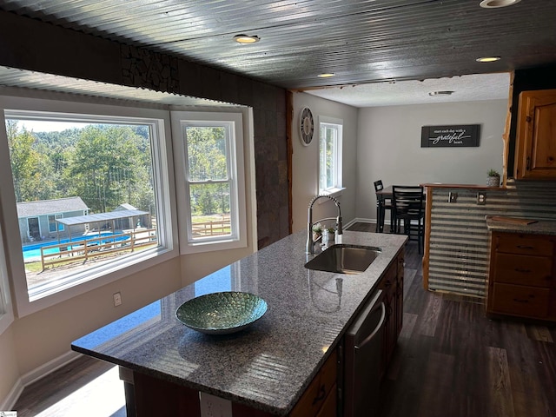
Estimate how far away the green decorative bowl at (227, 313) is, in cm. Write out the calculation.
Edge pixels: (176, 318), (268, 308)
Physical span ≈ 39.8 cm
Span in pixels = √((268 - 176)² + (318 - 308)²) = 93 px
Focal length ≈ 380 px
Depth = focal length · physical span / span in pixels = 380 · 39.8 / 93 = 162.6 cm
